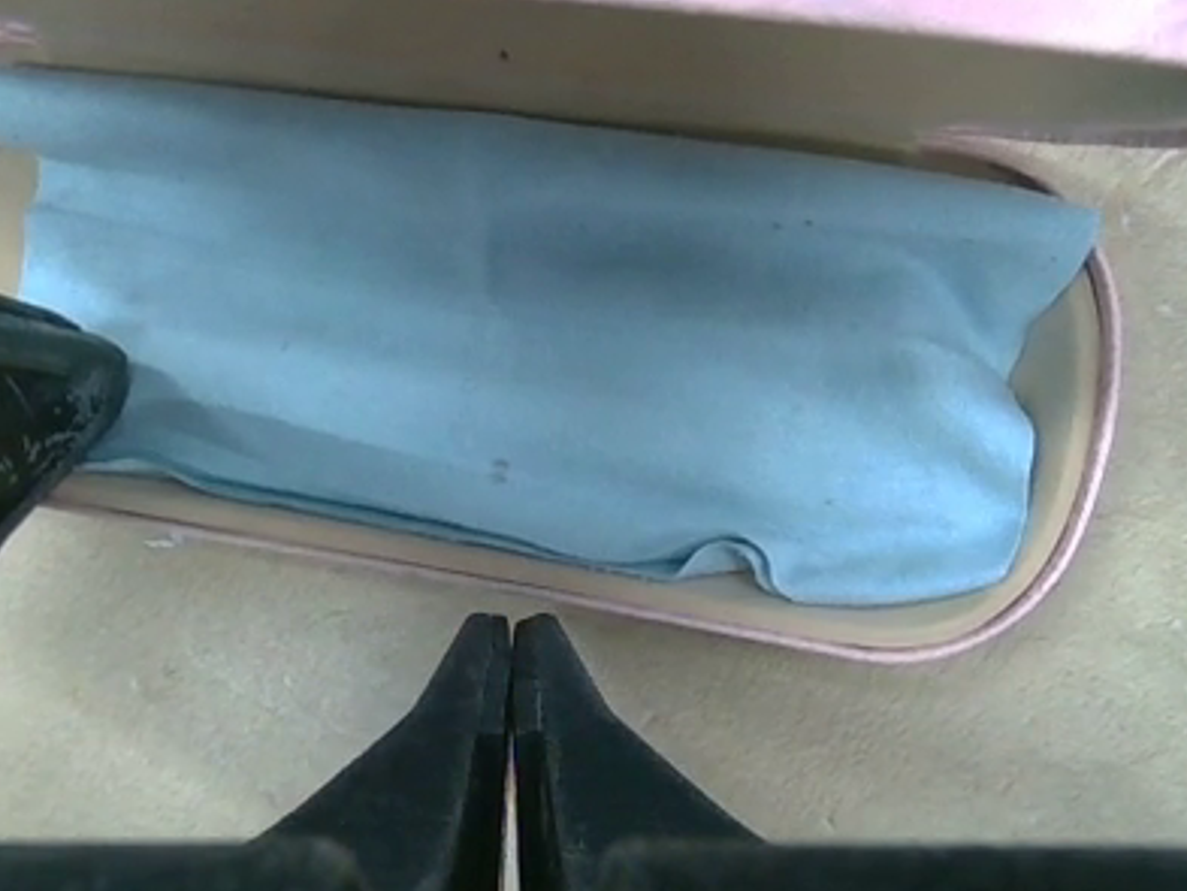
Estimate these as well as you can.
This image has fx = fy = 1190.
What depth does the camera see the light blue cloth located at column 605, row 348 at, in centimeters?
15.3 cm
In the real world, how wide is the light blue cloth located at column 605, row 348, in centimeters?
5.5 cm
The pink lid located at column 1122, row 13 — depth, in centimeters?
7.6 cm
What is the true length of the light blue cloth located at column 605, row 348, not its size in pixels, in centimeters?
13.3 cm
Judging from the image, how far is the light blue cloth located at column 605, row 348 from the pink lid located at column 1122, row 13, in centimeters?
8.2 cm
